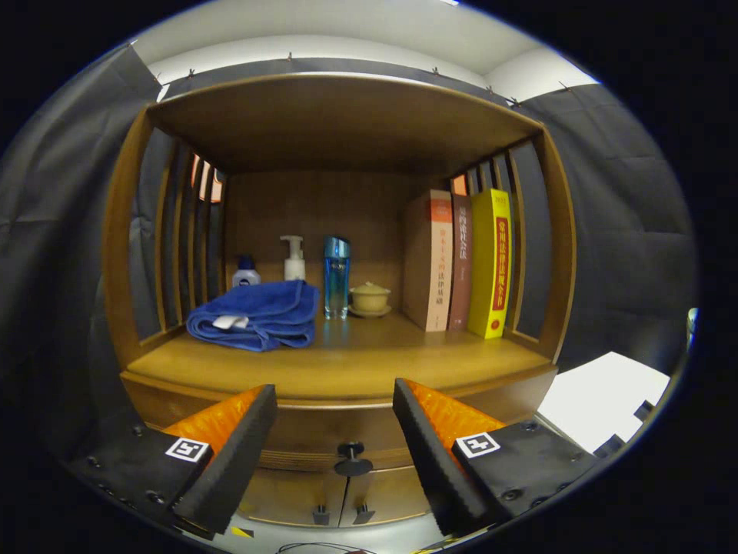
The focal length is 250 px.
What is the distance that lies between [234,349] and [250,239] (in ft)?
1.109

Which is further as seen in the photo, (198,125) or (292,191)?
(292,191)

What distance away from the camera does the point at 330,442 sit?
0.197 meters

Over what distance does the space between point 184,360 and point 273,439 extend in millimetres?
161

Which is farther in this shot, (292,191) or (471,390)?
(292,191)

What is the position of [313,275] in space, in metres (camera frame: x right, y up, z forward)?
(-0.127, 0.003, 0.568)

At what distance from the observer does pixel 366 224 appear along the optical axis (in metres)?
0.586

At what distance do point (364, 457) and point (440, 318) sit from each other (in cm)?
30.0

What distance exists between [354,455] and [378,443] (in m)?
0.031

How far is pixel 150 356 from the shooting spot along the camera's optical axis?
0.717 ft

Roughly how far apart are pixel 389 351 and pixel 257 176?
53.1 cm

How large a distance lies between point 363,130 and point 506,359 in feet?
1.489

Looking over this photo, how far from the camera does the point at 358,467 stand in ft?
0.573

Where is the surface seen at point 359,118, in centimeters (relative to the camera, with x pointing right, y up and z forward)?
(-0.2, 27.5, 30.8)

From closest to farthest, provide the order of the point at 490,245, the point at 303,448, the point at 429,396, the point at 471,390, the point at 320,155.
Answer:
the point at 429,396 → the point at 303,448 → the point at 471,390 → the point at 490,245 → the point at 320,155

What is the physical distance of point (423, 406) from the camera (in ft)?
0.358

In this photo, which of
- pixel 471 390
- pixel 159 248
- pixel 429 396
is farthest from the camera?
pixel 159 248

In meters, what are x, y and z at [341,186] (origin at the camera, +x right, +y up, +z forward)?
(-0.059, 0.250, 0.569)

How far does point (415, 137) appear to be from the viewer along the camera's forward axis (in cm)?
37.3

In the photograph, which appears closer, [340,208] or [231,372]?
[231,372]

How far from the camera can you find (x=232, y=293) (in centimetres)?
37.3

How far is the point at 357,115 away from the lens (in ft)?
0.987

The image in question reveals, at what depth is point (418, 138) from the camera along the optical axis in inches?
14.90
